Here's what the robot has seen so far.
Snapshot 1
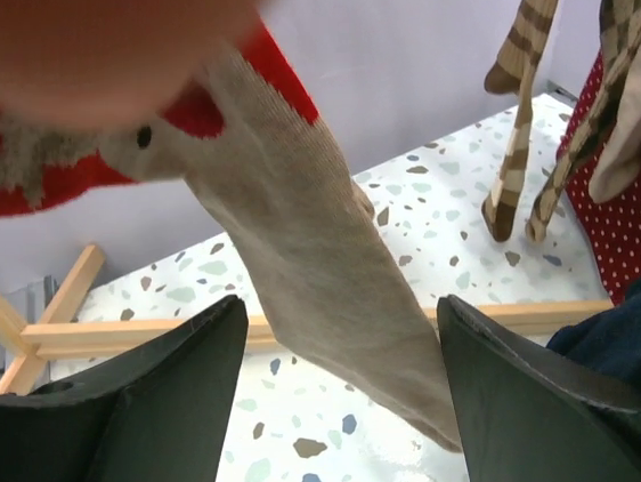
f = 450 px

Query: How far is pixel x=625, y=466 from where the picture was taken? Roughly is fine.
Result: 2 inches
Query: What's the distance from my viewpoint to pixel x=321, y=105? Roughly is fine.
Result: 21 inches
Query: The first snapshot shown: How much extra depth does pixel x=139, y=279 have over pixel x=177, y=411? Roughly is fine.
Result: 17 inches
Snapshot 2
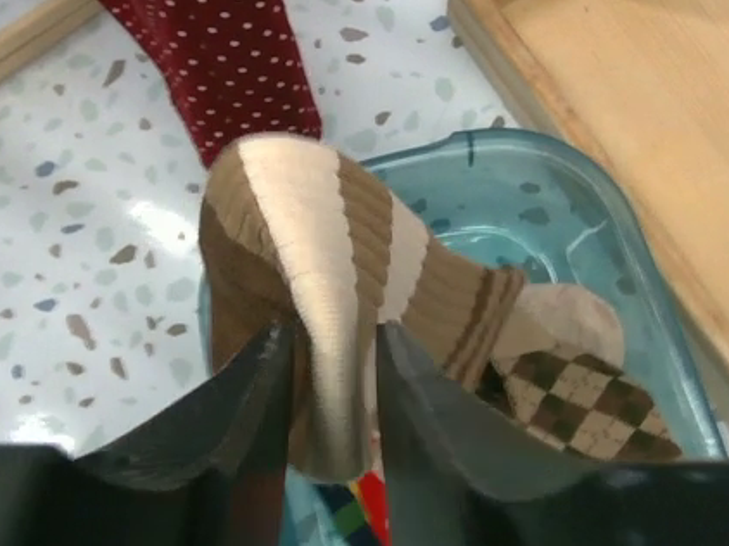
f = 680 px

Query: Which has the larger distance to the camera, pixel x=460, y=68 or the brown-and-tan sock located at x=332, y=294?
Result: Pixel x=460, y=68
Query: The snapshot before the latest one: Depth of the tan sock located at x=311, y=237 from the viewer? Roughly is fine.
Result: 5 inches
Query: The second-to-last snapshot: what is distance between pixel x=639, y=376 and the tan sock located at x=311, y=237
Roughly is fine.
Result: 4 inches
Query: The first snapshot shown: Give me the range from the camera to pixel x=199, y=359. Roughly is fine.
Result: 4 inches
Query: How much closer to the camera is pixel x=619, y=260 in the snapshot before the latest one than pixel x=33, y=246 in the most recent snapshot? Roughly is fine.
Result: 5 inches
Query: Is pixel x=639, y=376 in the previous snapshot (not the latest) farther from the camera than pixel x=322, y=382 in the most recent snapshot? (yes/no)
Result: No
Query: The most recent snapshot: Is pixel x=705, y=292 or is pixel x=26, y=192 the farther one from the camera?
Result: Pixel x=26, y=192
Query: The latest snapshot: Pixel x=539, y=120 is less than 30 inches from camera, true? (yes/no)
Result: Yes
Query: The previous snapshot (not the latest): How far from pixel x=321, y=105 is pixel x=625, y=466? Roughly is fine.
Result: 20 inches
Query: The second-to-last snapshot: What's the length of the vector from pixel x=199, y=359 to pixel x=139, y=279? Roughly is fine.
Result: 18 inches
